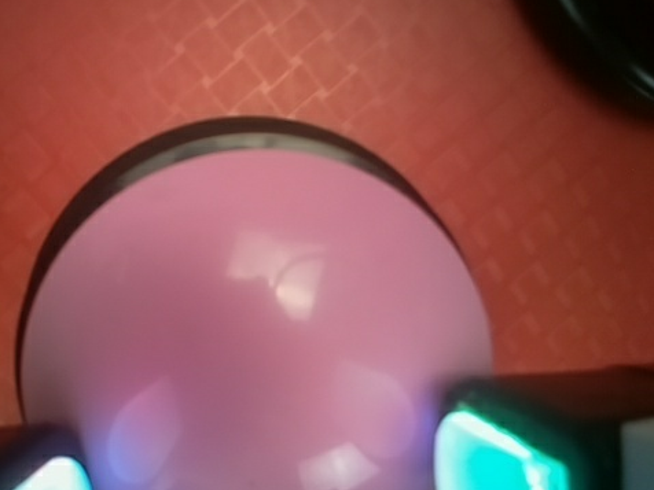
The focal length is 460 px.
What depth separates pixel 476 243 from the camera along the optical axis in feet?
0.331

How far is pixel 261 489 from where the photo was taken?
0.061 metres

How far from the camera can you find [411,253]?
2.59 inches

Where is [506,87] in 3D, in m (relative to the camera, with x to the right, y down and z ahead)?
(0.038, -0.033, 0.101)

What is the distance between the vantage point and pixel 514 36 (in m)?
0.101

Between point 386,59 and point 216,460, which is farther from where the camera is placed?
point 386,59

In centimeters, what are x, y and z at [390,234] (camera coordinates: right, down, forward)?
(0.9, -0.2, 6.5)

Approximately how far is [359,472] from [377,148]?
0.201 feet

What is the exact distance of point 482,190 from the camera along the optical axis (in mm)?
101

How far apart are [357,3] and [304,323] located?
68 millimetres

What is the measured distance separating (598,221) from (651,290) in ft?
0.077

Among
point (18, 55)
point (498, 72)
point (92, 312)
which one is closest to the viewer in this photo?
point (92, 312)

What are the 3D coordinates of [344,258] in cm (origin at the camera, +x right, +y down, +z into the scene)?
(0.2, 0.2, 6.3)

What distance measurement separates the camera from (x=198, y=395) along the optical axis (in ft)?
0.191

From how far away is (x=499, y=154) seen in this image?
10.1 centimetres

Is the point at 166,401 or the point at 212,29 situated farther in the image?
the point at 212,29

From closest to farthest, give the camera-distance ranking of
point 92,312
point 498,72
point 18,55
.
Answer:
point 92,312 < point 18,55 < point 498,72

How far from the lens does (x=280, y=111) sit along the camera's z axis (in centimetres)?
9.0

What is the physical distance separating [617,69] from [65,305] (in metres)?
0.112

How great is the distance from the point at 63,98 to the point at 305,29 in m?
0.049

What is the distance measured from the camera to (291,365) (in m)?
0.061

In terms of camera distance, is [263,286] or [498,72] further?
[498,72]

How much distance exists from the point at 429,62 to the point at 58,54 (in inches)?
2.88
